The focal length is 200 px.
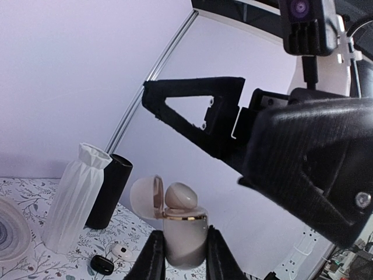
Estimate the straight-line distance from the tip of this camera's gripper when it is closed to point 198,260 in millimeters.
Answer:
28

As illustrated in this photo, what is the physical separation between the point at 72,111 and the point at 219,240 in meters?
0.618

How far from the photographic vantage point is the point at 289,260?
39.6cm

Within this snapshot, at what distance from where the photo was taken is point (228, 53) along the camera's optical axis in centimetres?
79.9

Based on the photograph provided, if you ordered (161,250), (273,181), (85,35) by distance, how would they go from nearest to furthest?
1. (273,181)
2. (161,250)
3. (85,35)

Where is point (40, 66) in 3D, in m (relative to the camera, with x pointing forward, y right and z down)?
(0.384, -0.359, -0.176)

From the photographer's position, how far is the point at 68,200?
30.8 centimetres

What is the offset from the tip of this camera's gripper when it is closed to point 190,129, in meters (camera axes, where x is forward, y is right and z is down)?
(0.046, 0.003, -0.058)

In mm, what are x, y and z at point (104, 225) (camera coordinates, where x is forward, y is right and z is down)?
(498, -229, 250)

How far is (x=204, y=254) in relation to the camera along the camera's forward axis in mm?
78

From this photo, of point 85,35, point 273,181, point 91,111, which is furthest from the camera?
point 91,111

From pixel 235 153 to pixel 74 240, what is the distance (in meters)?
0.386

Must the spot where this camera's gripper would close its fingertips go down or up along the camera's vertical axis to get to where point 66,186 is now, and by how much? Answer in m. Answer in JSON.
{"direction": "down", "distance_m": 0.038}

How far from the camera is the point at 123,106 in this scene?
2.617ft

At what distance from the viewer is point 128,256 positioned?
42.5 centimetres

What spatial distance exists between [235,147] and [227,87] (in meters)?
0.046

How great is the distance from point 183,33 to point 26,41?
2.302 ft

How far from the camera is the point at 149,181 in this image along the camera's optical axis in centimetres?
9.4

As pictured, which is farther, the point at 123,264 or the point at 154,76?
the point at 154,76

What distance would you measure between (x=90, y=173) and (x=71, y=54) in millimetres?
348

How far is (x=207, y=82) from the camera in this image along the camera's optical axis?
0.136 meters

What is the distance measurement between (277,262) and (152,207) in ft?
2.652

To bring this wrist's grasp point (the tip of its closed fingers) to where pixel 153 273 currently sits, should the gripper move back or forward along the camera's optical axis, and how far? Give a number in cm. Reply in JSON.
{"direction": "back", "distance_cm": 3.6}

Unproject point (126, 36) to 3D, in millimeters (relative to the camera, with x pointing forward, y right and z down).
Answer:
(601, -201, -345)

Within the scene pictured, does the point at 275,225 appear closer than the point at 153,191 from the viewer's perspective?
No

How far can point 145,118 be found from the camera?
830 mm

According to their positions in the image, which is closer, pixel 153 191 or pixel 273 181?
pixel 273 181
